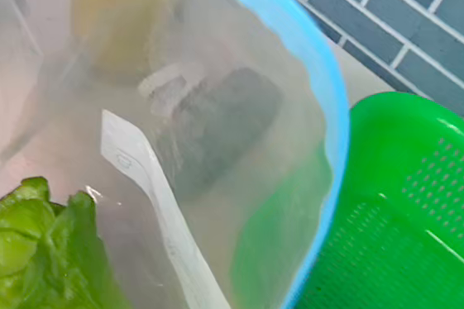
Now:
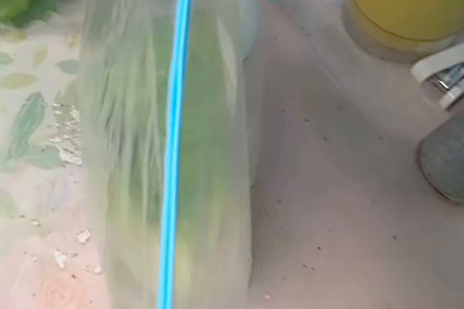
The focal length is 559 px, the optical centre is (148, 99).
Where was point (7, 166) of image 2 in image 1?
out of view
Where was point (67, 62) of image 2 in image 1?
out of view
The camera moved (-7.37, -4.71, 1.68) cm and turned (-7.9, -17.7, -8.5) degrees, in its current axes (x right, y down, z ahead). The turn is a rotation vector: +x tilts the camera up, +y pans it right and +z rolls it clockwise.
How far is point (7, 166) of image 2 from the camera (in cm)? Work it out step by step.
Same point in image 1: out of view, so can't triangulate
Depth ≈ 47.8 cm
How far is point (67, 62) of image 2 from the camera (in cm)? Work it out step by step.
Same point in image 1: out of view, so can't triangulate
Depth ≈ 52.7 cm
